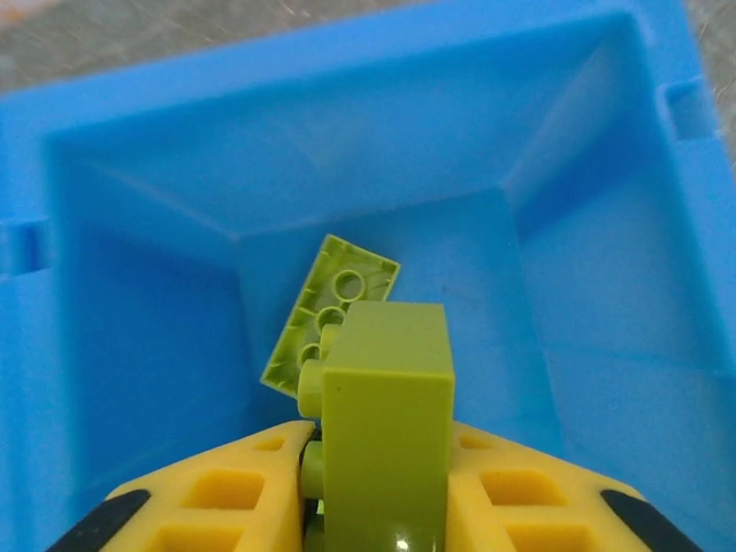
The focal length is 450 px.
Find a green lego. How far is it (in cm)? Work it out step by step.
Pixel: (382, 390)
Edge pixels: (322, 426), (451, 426)
Apparent size = 451 - 322 = 129 px
Physical size ≈ 1.9 cm
Depth = focal length · physical size / apparent size = 450 · 1.9 / 129 = 6.6 cm
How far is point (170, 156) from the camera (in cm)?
11.8
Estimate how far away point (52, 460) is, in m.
0.091
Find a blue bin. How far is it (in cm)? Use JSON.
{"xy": [522, 150], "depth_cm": 15.5}
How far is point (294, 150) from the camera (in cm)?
12.7
